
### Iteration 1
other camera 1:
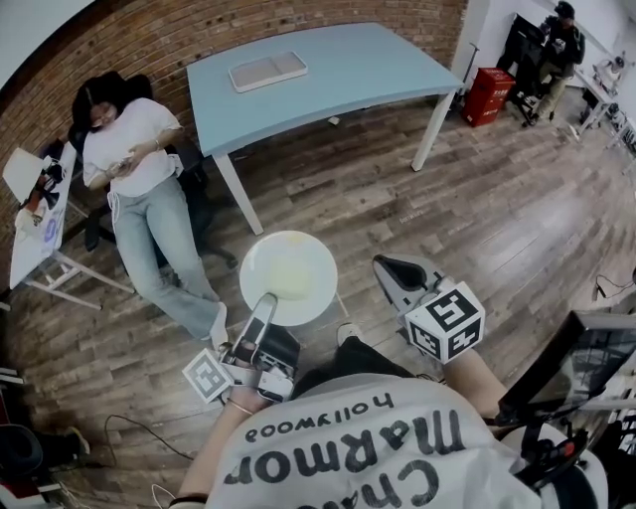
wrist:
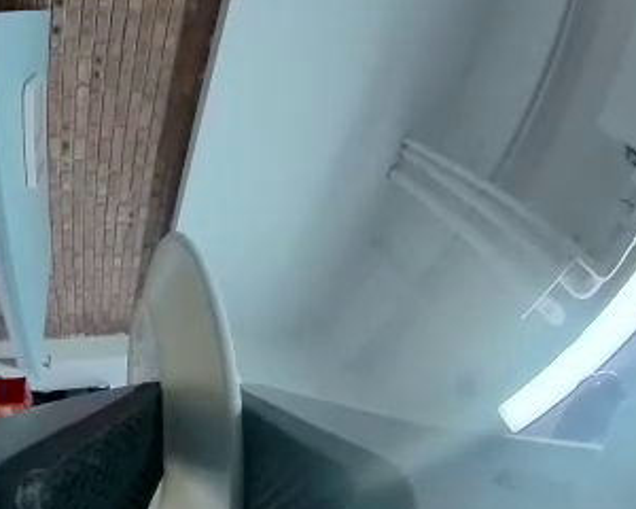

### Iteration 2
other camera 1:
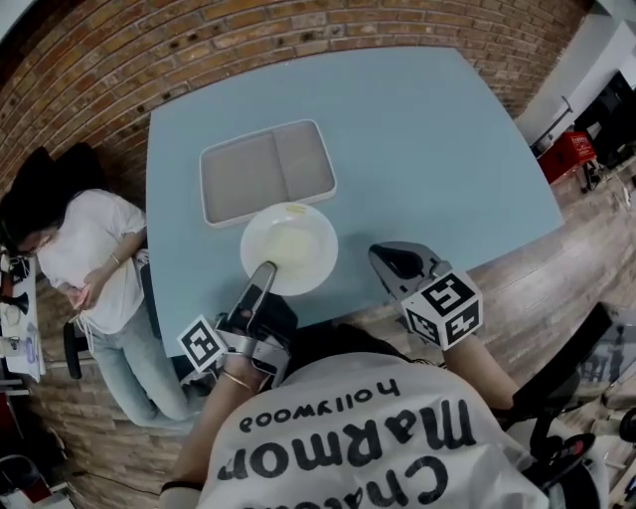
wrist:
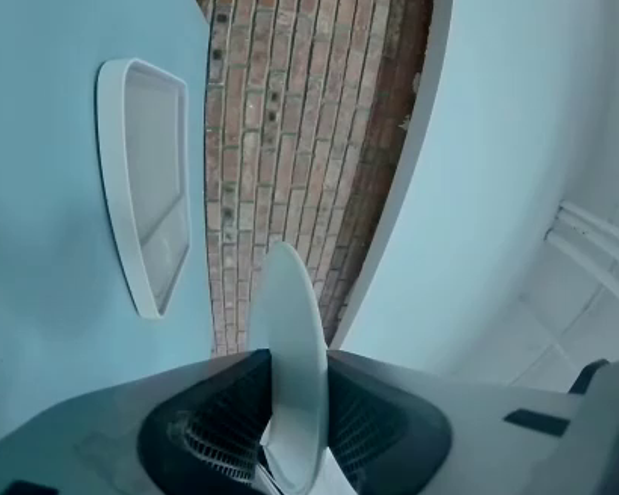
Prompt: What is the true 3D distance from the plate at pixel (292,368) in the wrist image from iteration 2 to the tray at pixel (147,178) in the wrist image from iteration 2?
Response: ~0.9 feet.

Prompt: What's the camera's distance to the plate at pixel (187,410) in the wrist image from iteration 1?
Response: ~0.3 feet.

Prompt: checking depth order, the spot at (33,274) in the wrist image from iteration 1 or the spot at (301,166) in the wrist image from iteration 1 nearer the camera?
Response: The spot at (33,274) in the wrist image from iteration 1.

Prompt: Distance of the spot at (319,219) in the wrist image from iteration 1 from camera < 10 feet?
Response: Yes.

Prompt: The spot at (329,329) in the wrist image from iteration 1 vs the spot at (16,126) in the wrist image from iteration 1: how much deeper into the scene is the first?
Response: ~8.7 feet.

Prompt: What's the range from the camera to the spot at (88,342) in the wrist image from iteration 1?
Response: ~6.1 feet.

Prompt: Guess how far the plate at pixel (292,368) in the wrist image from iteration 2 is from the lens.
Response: ~0.3 feet.

